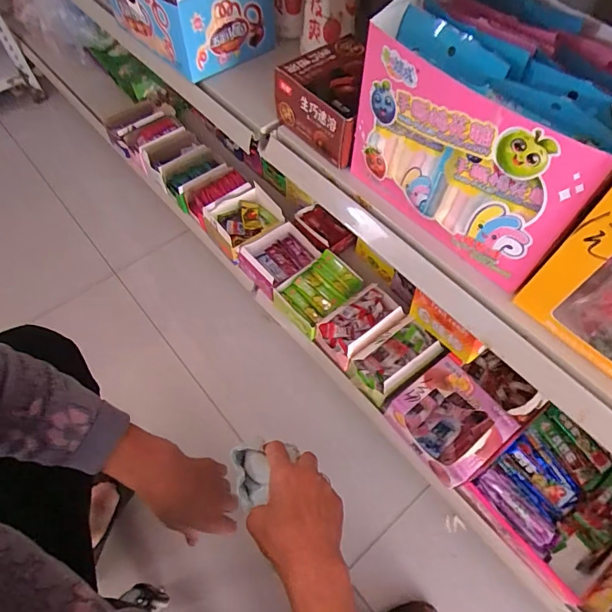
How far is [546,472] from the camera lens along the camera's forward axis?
2.025 ft

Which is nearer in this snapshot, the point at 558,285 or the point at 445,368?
the point at 558,285

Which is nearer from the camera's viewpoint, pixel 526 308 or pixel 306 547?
pixel 306 547

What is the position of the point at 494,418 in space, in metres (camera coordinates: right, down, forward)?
(0.267, 0.160, 0.608)

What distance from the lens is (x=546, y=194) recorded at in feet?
1.095

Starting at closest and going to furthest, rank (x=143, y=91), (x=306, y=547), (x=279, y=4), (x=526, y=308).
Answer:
(x=306, y=547) → (x=526, y=308) → (x=279, y=4) → (x=143, y=91)

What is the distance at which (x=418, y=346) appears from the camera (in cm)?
68.6

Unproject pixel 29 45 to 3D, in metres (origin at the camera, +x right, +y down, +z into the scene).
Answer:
(-0.719, -0.678, 1.118)

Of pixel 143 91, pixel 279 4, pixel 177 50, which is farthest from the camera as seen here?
pixel 143 91

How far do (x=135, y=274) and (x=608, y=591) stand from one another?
3.908 feet

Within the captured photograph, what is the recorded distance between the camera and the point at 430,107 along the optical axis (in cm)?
35.8

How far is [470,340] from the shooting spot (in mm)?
616

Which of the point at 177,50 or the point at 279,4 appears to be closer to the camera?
the point at 177,50

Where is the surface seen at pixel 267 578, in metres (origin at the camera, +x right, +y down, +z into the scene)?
(-0.064, 0.458, 0.721)

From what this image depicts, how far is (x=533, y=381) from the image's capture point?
0.410 meters

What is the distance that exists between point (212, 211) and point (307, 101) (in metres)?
0.378

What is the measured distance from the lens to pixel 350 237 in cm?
79.5

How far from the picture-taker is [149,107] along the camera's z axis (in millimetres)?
935

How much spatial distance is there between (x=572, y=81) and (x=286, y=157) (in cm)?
31.1

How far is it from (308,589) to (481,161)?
0.368 meters

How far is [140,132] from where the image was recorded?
0.898m

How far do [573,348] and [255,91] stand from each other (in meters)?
0.517

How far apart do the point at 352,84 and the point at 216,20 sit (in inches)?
8.66
